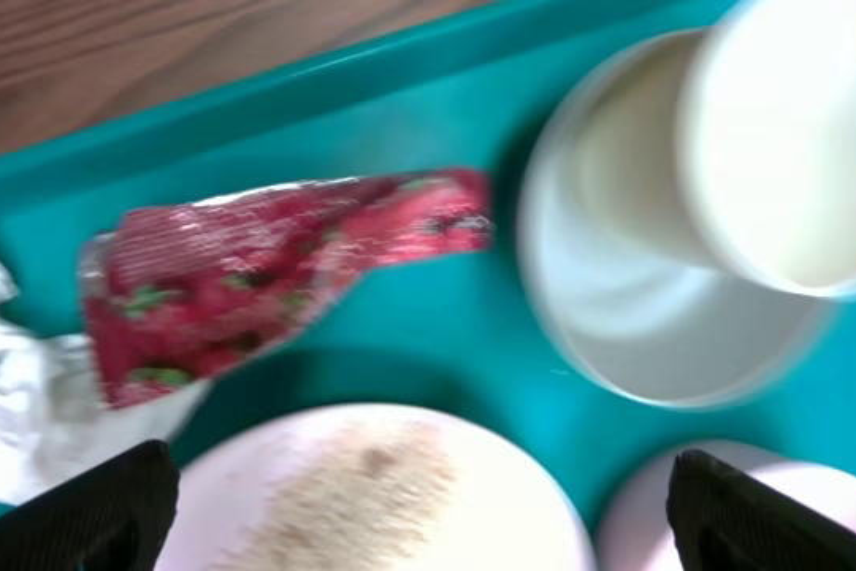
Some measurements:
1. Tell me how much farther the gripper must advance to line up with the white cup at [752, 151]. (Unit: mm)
Approx. 49 mm
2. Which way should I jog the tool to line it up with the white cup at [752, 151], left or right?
Right
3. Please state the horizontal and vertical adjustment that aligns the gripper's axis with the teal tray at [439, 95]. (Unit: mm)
Right: 6 mm, then up: 52 mm
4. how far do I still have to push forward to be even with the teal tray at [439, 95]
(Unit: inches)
Approx. 5.1 in
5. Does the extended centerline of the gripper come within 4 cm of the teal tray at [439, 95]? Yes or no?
No
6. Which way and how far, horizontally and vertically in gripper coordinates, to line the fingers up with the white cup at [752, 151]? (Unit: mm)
Right: 76 mm, then up: 48 mm
